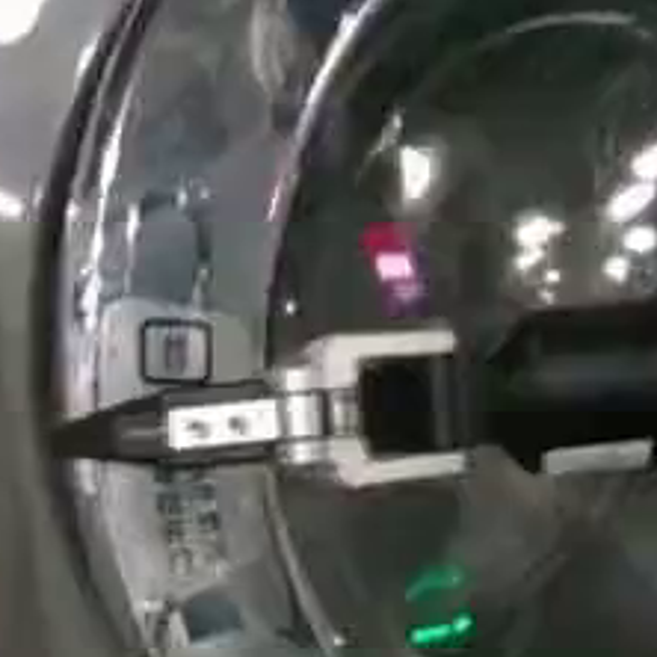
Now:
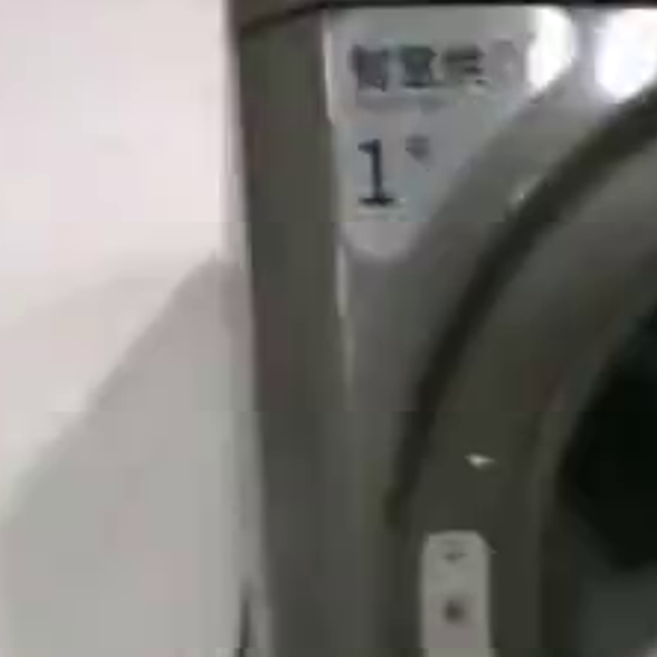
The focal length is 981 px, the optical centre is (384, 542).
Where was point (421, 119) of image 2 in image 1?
out of view
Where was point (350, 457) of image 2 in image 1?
[12, 281]
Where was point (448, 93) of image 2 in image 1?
out of view
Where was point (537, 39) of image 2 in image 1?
out of view
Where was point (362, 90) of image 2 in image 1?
out of view
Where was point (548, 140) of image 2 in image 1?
out of view
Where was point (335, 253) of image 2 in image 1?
out of view
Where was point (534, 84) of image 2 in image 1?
out of view
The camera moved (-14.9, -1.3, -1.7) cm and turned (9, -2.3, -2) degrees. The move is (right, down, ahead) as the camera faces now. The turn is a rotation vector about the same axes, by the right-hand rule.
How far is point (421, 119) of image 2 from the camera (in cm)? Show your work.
Same point in image 1: out of view, so can't triangulate
Estimated depth ≈ 53.0 cm
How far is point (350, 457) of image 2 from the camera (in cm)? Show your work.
Same point in image 1: (12, 281)
Lens distortion: small
Corrected for the turn = (12, 281) rotated by (-9, 2.3, 2) degrees = (73, 432)
Disparity in x = 73 − 350 = -277 px
Pixels from centre = 73 − 384 = -311 px
Depth = (focal length × move right − pixels from centre × move ahead) ÷ disparity = (981 × (-14.9) − (-311) × (-1.7)) ÷ (-277) = (-14616.9 − 528.7) ÷ (-277) = -15145.6 ÷ (-277) = 54.7 cm
